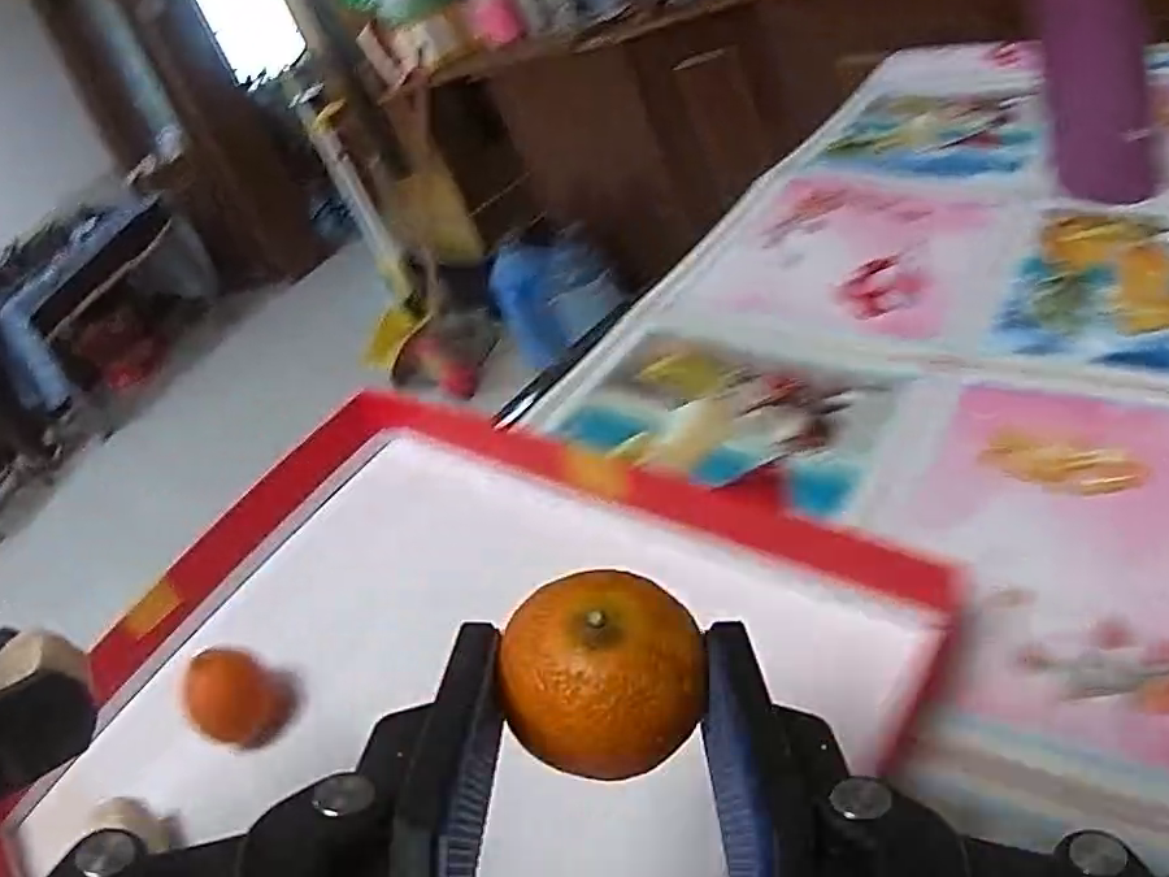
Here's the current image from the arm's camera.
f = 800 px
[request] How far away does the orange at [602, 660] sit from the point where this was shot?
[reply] Estimated at 10.4 cm.
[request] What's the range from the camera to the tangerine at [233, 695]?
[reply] Looks like 22.8 cm.
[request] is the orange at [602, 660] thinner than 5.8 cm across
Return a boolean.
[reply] true
